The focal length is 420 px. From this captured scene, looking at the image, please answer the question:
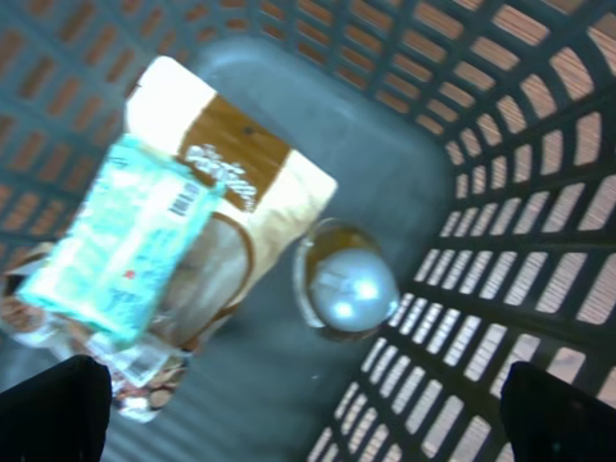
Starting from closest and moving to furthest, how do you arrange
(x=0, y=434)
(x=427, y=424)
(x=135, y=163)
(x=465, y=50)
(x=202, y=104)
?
(x=0, y=434) → (x=427, y=424) → (x=465, y=50) → (x=135, y=163) → (x=202, y=104)

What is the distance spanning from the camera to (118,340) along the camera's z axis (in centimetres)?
25.5

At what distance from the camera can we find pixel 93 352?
0.285 meters

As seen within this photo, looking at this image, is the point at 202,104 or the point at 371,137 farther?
the point at 371,137

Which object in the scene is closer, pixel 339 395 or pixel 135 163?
pixel 135 163

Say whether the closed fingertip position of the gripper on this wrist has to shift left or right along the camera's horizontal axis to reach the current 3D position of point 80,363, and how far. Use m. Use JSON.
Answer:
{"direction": "left", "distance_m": 0.046}

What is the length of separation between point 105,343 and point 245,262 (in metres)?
0.108

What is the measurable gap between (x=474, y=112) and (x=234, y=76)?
0.183 metres

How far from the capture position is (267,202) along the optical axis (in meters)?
0.293

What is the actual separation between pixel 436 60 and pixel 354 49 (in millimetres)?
57

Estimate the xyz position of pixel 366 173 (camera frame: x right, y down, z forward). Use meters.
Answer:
(0.045, -0.044, 0.325)

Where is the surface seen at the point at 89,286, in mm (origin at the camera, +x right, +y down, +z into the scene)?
(-132, 34, 247)

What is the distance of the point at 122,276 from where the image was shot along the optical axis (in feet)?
0.832

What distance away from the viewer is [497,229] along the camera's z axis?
0.753 feet

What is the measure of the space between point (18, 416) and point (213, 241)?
0.733 feet

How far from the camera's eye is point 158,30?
26.9 cm

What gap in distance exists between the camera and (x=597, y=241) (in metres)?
0.153

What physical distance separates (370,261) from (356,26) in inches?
6.45

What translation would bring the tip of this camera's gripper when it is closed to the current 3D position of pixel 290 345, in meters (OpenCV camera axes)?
(-0.010, 0.052, 0.218)

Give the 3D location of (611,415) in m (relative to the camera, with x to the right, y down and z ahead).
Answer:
(0.050, 0.030, 0.068)

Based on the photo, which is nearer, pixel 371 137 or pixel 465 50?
pixel 465 50

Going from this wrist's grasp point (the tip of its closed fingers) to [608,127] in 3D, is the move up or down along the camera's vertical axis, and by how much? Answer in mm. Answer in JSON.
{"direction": "up", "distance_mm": 77}

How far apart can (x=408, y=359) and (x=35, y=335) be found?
9.78 inches

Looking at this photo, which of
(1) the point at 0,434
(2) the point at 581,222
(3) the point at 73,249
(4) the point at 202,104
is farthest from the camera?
(4) the point at 202,104

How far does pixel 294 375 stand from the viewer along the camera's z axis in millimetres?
311

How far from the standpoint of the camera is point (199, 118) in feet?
0.942

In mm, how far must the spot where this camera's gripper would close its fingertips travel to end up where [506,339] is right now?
114
